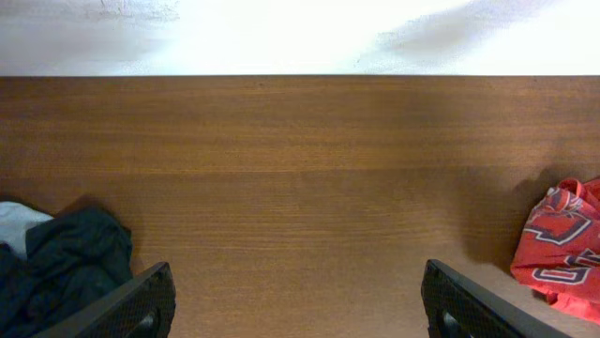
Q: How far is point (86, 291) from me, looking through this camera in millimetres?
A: Approx. 343mm
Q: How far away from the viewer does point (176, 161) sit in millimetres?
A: Approx. 415mm
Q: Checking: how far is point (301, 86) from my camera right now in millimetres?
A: Approx. 454mm
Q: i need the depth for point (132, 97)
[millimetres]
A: Approx. 435mm
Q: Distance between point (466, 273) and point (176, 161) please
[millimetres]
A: Approx. 418mm
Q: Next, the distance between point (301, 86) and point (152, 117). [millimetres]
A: Approx. 218mm
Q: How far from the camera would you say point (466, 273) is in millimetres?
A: Approx. 402mm
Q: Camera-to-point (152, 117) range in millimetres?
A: Approx. 429mm
